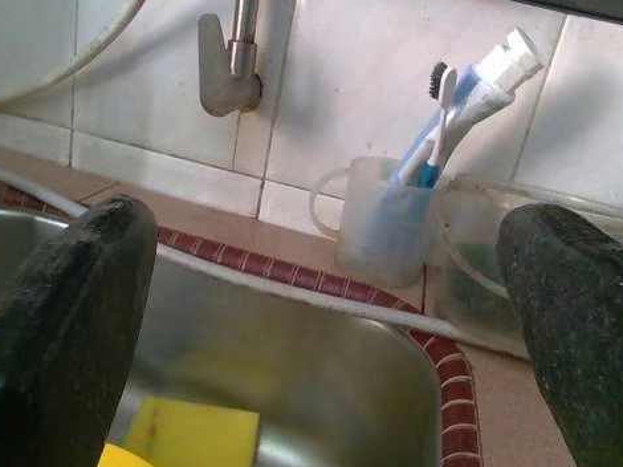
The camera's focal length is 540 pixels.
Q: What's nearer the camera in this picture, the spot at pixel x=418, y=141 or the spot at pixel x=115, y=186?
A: The spot at pixel x=418, y=141
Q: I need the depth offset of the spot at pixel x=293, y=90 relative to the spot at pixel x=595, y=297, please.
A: 13.5 in
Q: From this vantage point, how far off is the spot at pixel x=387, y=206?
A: 14.4 in
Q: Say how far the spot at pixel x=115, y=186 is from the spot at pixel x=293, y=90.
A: 7.1 in
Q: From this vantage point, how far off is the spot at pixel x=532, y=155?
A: 15.7 in
